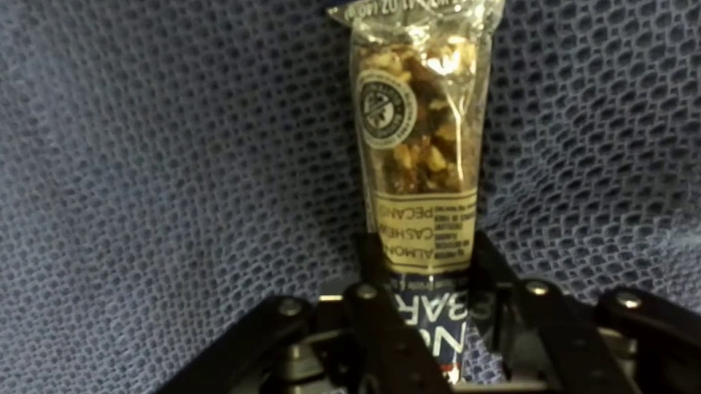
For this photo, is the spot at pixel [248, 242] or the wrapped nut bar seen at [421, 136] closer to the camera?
wrapped nut bar seen at [421, 136]
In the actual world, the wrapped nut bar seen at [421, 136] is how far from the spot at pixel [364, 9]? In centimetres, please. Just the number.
3.5
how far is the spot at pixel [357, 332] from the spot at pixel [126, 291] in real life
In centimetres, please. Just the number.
11.7
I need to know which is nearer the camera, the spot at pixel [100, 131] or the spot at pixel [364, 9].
spot at pixel [364, 9]
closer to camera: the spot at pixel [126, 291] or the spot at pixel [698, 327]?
spot at pixel [698, 327]
